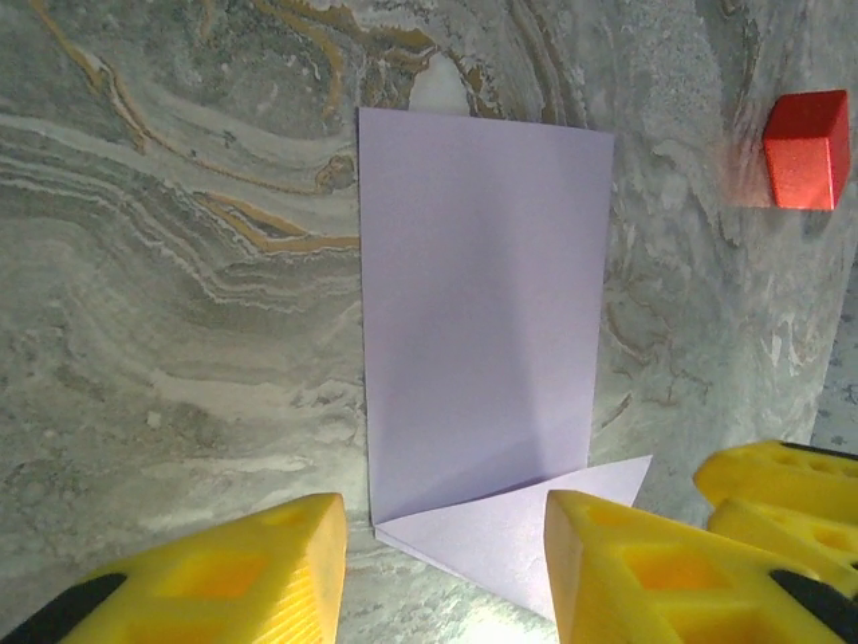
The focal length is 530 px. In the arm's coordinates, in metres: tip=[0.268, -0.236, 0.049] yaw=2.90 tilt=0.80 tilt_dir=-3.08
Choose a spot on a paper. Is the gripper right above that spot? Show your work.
Paper: pixel (484, 213)
Going straight down, the gripper lands at: (329, 452)
Offset right in the image ≈ 0.050 m
Offset up in the image ≈ 0.052 m
Image right, in the arm's axes = (cos(yaw), sin(yaw)) = (cos(2.90), sin(2.90)) = (-0.971, 0.239)
Image up, in the arm's axes = (-sin(yaw), cos(yaw)) = (-0.239, -0.971)
Move = offset right × image right + offset up × image up = 0.050 × (-0.971, 0.239) + 0.052 × (-0.239, -0.971) = (-0.061, -0.039) m
Goal = tip + move = (0.268, -0.236) + (-0.061, -0.039) = (0.207, -0.275) m
Distance to move = √((-0.061)² + (-0.039)²) = 0.072 m
Lined up (within 0.02 m)? 0.072 ≥ 0.02, so no
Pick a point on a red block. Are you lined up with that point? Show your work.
Red block: pixel (806, 137)
Going straight down, the gripper lands at: (329, 452)
Offset right in the image ≈ 0.265 m
Offset up in the image ≈ 0.085 m
Image right, in the arm's axes = (cos(yaw), sin(yaw)) = (cos(2.90), sin(2.90)) = (-0.971, 0.239)
Image up, in the arm's axes = (-sin(yaw), cos(yaw)) = (-0.239, -0.971)
Move = offset right × image right + offset up × image up = 0.265 × (-0.971, 0.239) + 0.085 × (-0.239, -0.971) = (-0.278, -0.019) m
Goal = tip + move = (0.268, -0.236) + (-0.278, -0.019) = (-0.010, -0.255) m
Distance to move = √((-0.278)² + (-0.019)²) = 0.279 m
Lined up (within 0.02 m)? 0.279 ≥ 0.02, so no
